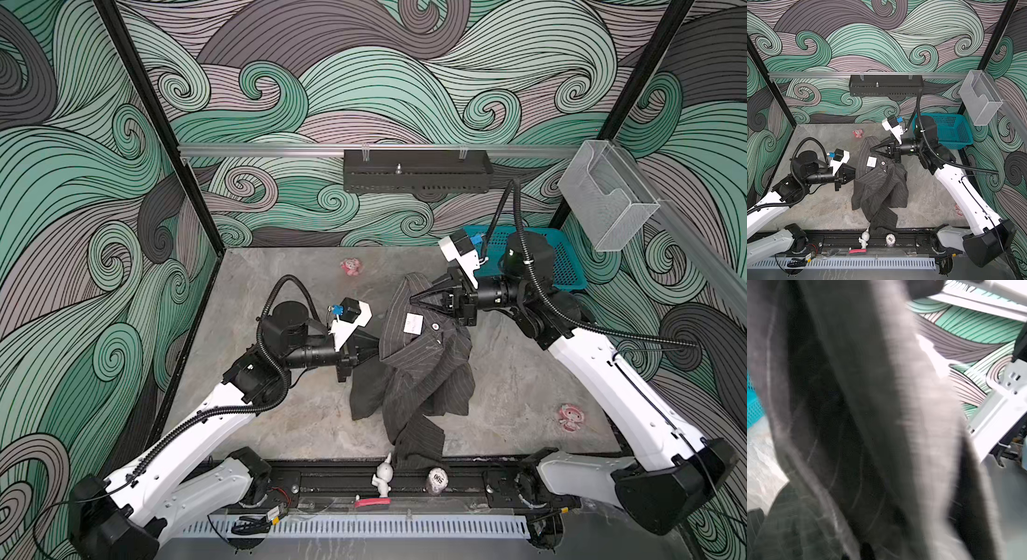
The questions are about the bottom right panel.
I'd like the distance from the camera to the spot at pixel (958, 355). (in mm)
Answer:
Its depth is about 670mm.
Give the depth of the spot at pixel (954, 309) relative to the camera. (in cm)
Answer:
Around 61.4cm.
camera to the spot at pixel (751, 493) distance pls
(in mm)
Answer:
Maybe 421mm.
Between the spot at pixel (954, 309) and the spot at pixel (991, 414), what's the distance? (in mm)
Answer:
I'd say 345mm.
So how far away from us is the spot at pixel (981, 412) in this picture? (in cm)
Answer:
41.1cm, roughly.
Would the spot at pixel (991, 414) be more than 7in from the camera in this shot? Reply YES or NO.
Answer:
YES
